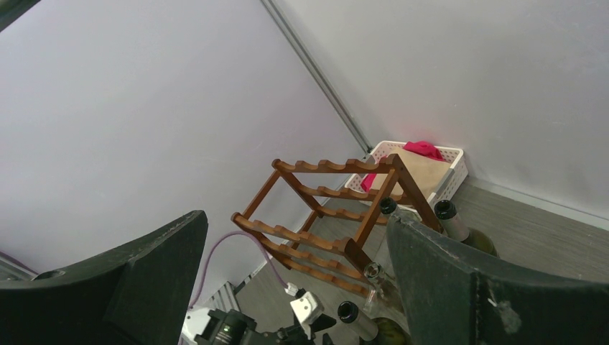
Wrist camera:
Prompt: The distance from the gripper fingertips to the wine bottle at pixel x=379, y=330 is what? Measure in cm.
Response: Around 38.4 centimeters.

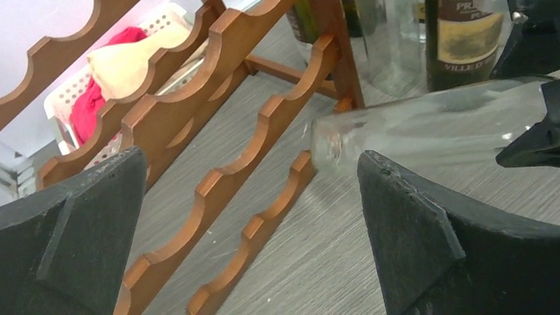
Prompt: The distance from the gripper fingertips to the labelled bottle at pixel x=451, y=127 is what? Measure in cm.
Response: Around 20.2 centimeters.

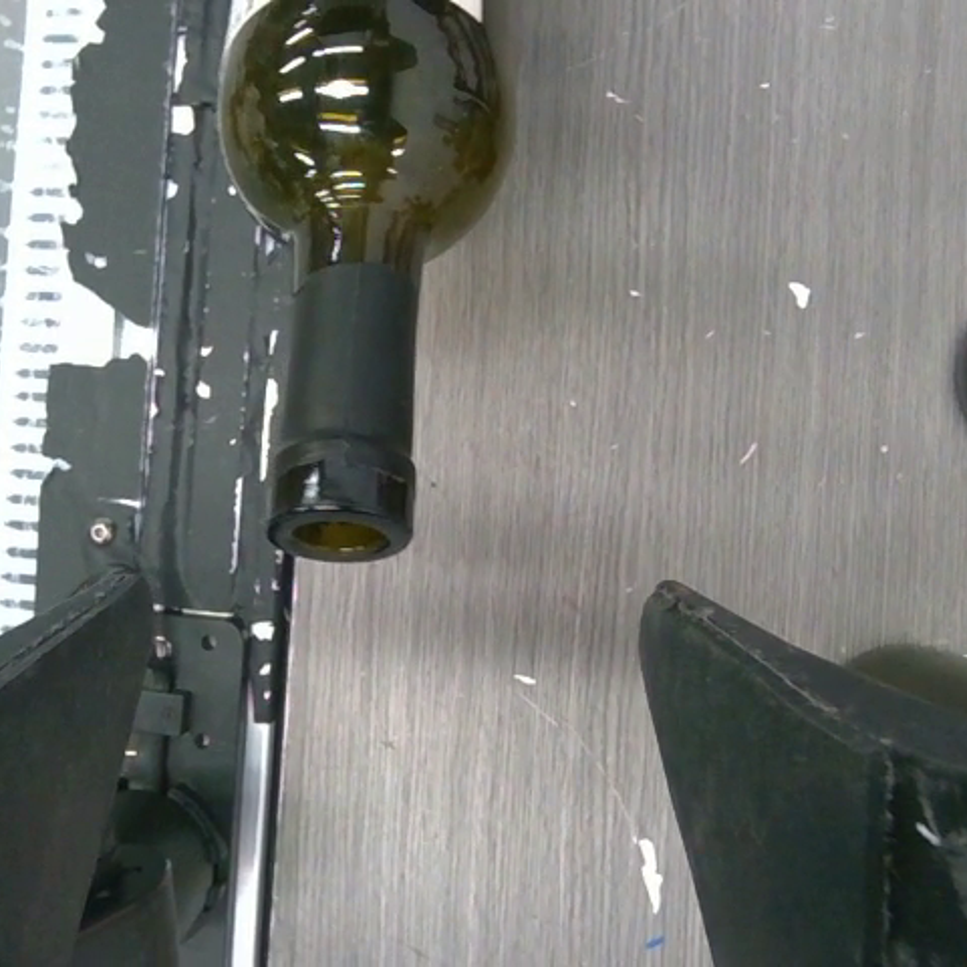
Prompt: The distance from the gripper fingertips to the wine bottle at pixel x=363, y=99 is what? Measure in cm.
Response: Around 10.8 centimeters.

